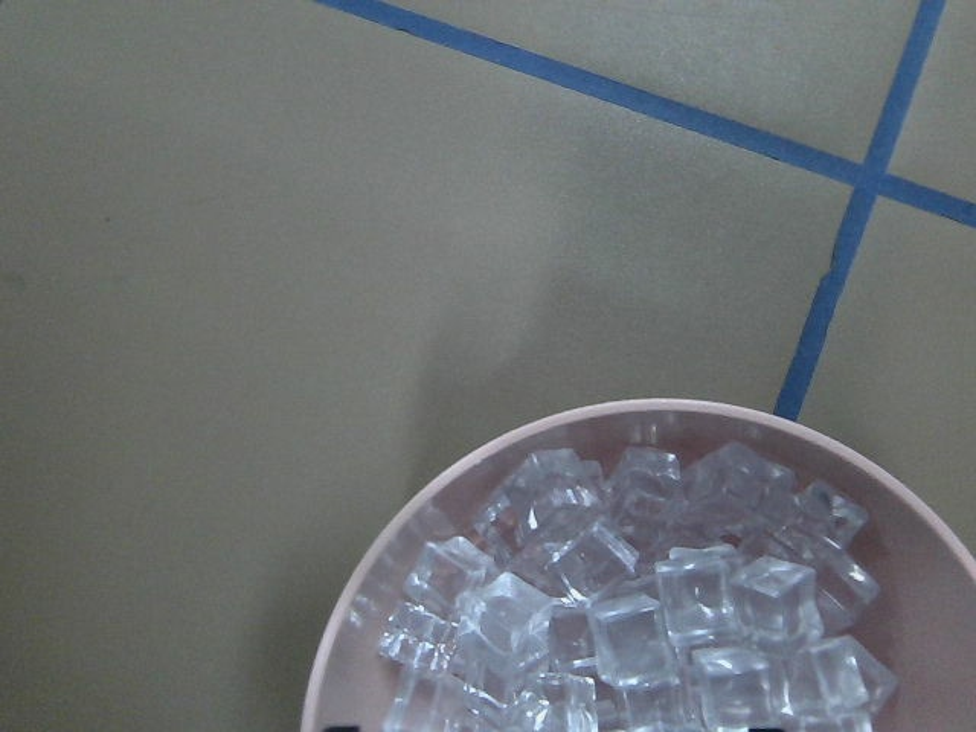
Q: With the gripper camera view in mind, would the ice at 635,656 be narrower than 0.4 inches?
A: nope
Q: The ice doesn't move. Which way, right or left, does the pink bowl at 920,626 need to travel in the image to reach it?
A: left
